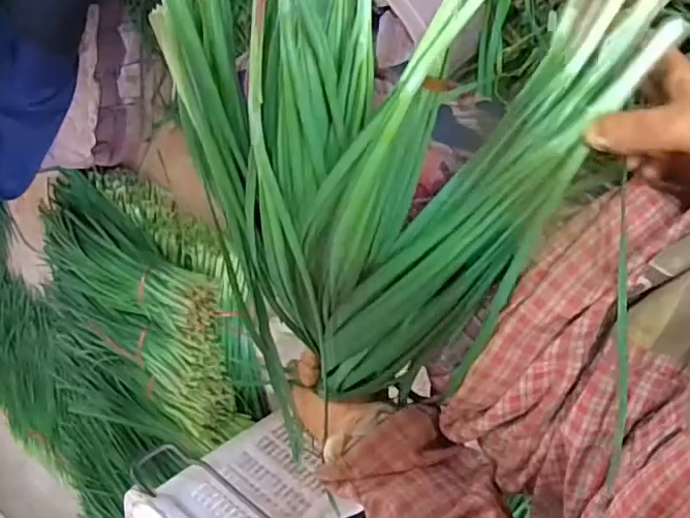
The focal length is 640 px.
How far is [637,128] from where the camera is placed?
10.73 inches

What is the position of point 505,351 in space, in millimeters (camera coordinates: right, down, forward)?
(85, 50, 331)

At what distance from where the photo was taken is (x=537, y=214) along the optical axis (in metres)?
0.309

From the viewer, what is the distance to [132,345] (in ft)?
3.152

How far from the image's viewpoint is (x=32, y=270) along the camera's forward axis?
137.1 centimetres

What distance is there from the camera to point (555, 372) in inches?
12.91

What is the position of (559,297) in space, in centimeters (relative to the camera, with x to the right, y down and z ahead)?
(11.2, 2.1, 31.9)

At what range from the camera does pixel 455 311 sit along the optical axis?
0.341 m

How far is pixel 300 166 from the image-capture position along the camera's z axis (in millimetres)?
324

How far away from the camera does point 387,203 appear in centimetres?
32.3

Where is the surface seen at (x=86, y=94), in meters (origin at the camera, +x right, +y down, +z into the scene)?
(-0.405, -0.228, 0.873)

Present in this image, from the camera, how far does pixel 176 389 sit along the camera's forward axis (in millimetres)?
936
